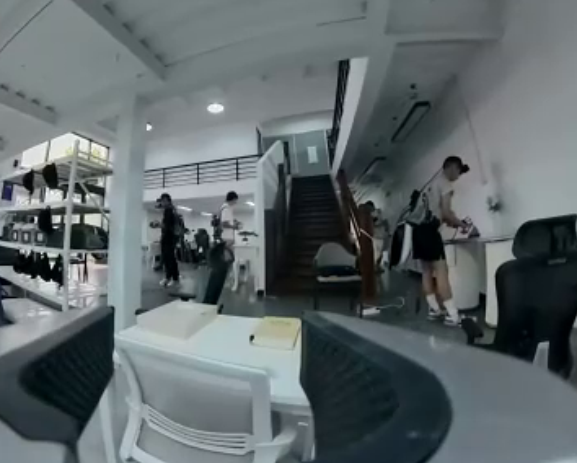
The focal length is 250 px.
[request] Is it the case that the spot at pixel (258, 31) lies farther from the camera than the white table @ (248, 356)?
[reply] yes
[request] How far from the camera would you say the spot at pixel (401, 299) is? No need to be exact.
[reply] about 11 ft
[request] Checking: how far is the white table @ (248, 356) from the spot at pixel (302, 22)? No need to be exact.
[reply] about 8 ft
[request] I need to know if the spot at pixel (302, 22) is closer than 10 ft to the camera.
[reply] yes
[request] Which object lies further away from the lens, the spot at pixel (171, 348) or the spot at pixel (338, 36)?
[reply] the spot at pixel (338, 36)
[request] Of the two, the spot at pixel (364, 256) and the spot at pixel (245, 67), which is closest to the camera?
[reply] the spot at pixel (245, 67)
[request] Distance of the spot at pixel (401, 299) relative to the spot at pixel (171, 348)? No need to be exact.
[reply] about 10 ft
